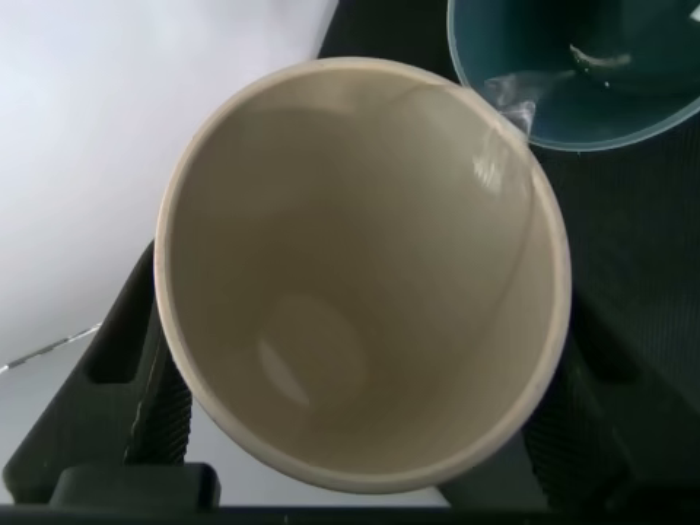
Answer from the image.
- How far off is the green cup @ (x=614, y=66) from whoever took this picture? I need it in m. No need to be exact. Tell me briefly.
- About 0.21 m.
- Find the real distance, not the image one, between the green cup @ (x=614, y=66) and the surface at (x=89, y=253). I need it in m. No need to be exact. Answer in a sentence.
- The distance is about 0.32 m.
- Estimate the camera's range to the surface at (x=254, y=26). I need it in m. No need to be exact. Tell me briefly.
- Depth: 0.27 m.
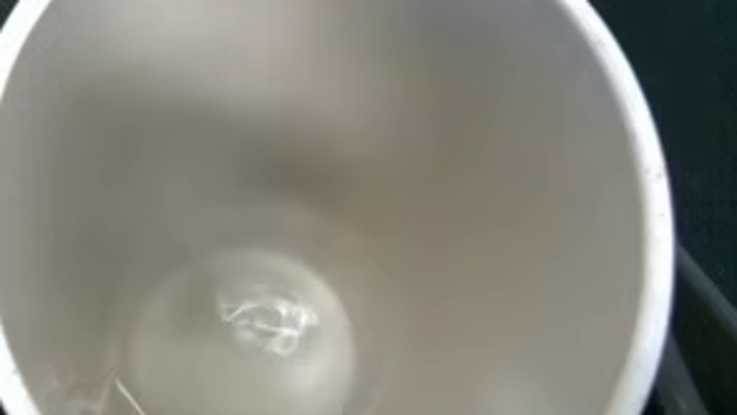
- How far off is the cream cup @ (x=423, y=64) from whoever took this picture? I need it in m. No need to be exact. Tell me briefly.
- About 0.11 m.
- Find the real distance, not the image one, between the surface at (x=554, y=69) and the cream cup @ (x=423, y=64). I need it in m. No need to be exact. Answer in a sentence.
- The distance is about 0.02 m.
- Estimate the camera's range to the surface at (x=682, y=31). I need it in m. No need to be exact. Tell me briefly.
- Depth: 0.22 m.
